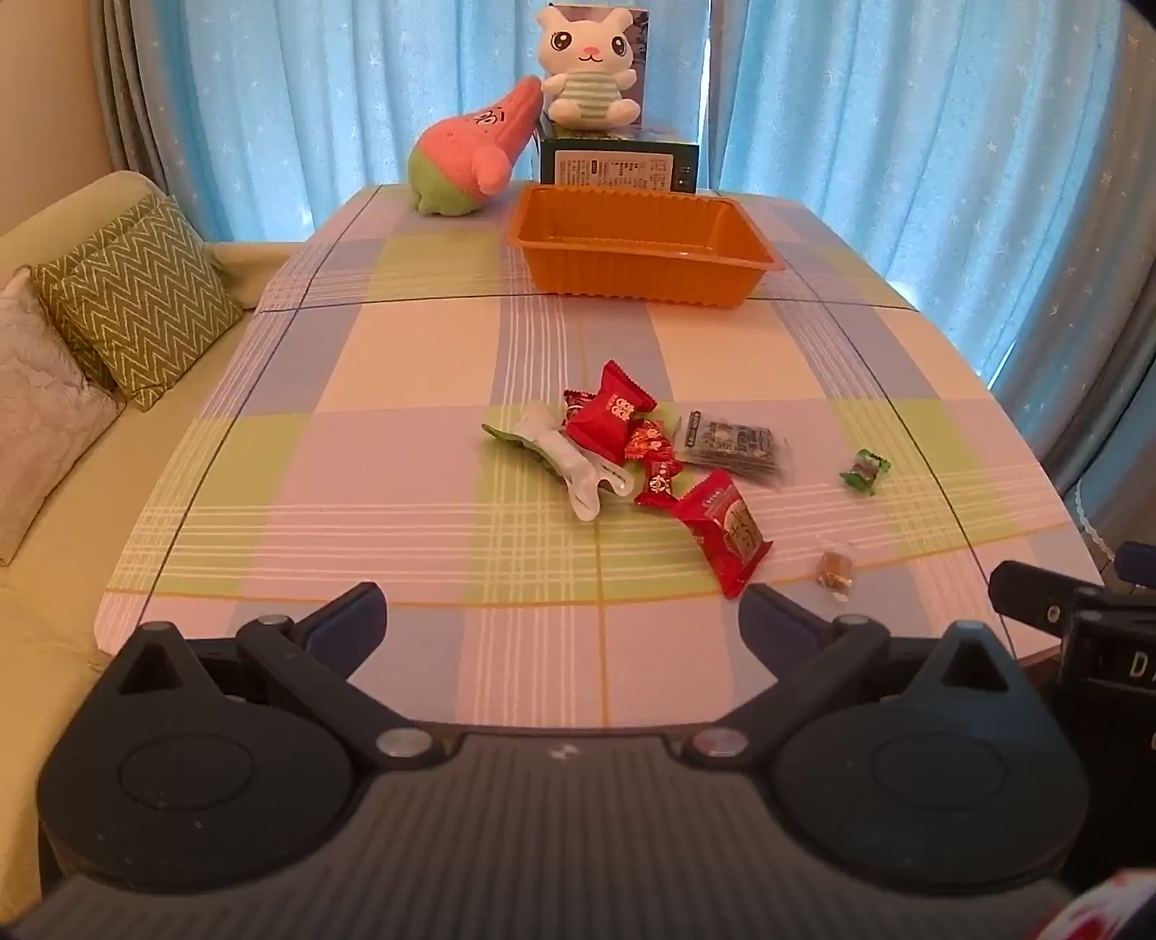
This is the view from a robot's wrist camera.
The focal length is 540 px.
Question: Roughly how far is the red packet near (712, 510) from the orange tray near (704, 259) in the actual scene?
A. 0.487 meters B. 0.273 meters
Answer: B. 0.273 meters

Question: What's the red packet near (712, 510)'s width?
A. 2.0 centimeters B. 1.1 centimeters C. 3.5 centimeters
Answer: C. 3.5 centimeters

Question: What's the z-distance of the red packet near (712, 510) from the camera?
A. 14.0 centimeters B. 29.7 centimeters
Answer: B. 29.7 centimeters

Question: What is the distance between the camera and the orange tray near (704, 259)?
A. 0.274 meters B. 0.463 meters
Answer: B. 0.463 meters

